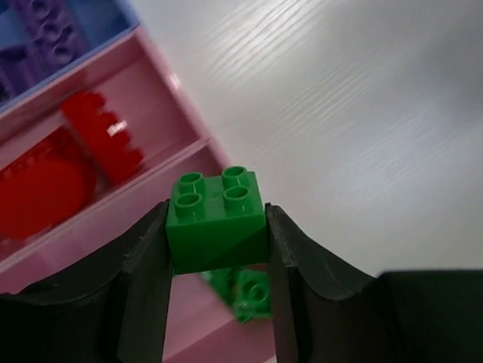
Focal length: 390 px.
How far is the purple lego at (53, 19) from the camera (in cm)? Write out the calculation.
Actual size ≈ 3.1 cm
Endpoints: (28, 33), (70, 11)
Apparent size = √((70 − 28)² + (33 − 11)²) = 47 px
Distance from the camera = focal length × actual size / apparent size = 390 × 3.1 / 47 = 25.7 cm
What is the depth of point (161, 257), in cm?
11.3
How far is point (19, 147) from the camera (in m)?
0.285
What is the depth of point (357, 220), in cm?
32.4
